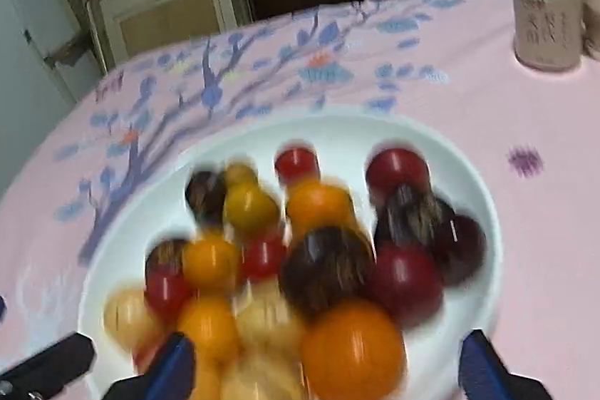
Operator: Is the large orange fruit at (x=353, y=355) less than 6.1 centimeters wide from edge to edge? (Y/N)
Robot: Y.
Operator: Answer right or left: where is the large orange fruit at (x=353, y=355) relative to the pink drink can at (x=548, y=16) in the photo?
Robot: Left.
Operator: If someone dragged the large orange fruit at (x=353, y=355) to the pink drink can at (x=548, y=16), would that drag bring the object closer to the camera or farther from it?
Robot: Farther.
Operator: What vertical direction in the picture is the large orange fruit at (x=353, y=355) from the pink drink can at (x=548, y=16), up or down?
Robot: Down.
